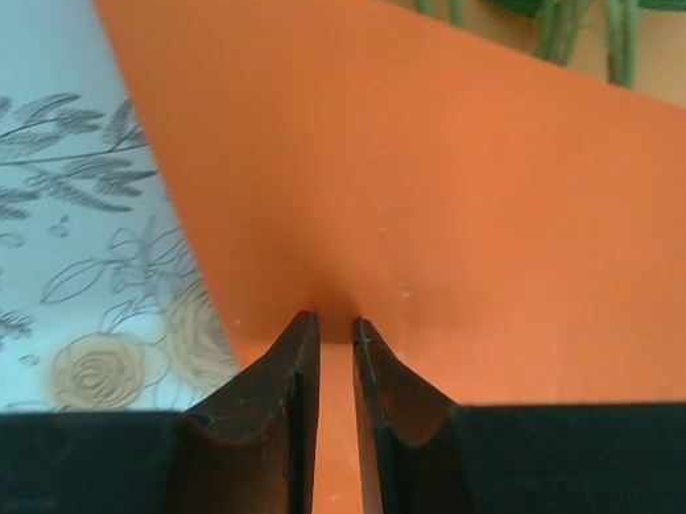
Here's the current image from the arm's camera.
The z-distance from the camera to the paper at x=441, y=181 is 0.17m.
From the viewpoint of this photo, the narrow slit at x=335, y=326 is 0.17m away.
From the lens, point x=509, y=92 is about 0.17m away.
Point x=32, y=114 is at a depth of 0.14m.
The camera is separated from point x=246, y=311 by 0.17m.
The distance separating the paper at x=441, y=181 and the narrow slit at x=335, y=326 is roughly 0.06m.
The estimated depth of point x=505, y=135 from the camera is 0.17m.
